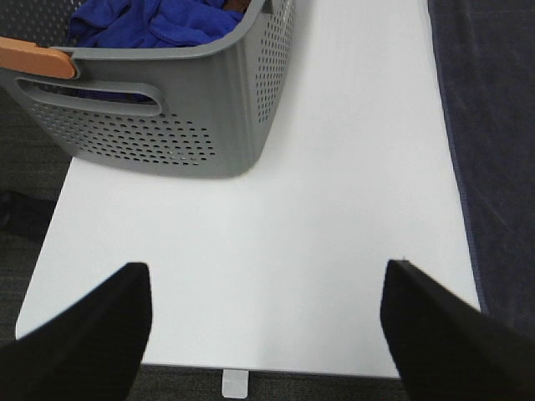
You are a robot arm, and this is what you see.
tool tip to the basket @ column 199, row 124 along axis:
24.5 cm
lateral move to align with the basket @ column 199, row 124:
5.3 cm left
